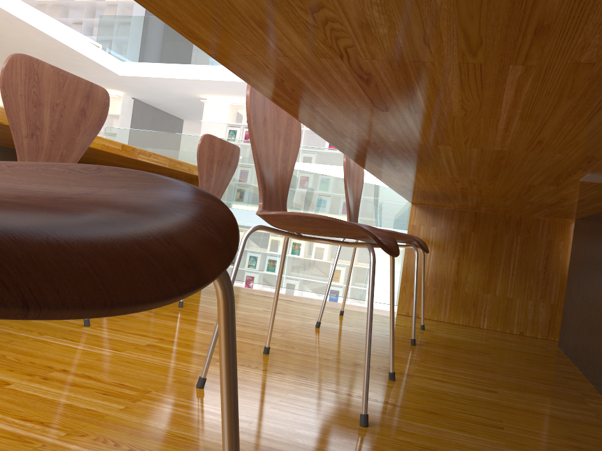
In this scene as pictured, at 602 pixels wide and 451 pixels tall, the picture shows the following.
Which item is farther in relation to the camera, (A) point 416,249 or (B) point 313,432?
(A) point 416,249

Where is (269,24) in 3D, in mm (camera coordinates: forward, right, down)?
(523, -29, -186)

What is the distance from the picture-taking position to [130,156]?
2.27m

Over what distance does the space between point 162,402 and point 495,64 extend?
0.87 m

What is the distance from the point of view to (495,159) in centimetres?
113

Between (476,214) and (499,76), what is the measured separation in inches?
88.0

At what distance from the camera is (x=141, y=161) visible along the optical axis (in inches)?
94.2

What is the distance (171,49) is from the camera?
8.66 metres

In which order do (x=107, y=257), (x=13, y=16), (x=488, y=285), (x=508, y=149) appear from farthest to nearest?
1. (x=13, y=16)
2. (x=488, y=285)
3. (x=508, y=149)
4. (x=107, y=257)

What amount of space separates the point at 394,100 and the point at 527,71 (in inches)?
8.4

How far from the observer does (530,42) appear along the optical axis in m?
0.48

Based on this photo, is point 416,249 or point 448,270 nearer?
point 416,249

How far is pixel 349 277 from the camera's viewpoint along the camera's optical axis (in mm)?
2501

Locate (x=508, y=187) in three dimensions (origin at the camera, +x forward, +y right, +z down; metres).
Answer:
(1.58, 0.58, -0.11)

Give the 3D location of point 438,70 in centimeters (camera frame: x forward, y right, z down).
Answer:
(60, 14, -16)

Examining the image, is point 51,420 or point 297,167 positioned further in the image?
point 297,167

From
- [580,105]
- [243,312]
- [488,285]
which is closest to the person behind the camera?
[580,105]

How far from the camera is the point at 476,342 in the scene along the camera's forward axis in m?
2.29

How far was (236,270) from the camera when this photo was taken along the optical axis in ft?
4.10

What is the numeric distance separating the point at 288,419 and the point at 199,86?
8.28 m

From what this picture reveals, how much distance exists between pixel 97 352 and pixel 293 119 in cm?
79

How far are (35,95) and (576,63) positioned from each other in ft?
4.08

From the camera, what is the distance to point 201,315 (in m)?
2.07
